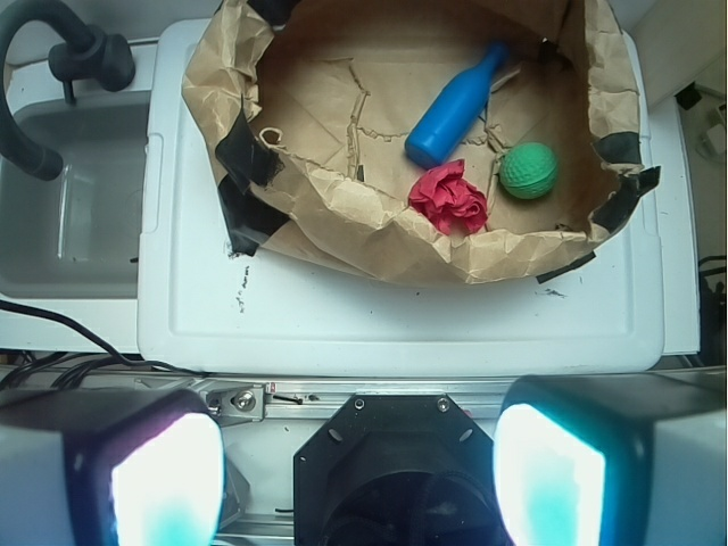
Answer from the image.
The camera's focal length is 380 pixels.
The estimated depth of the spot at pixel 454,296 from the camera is 25 centimeters.
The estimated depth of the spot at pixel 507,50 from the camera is 26 centimeters.
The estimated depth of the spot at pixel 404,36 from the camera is 26 centimeters.
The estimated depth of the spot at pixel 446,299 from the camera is 25 centimeters.
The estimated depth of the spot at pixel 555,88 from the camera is 25 centimeters.
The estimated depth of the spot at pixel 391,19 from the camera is 26 centimeters.
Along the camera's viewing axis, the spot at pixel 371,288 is 26 centimeters out.
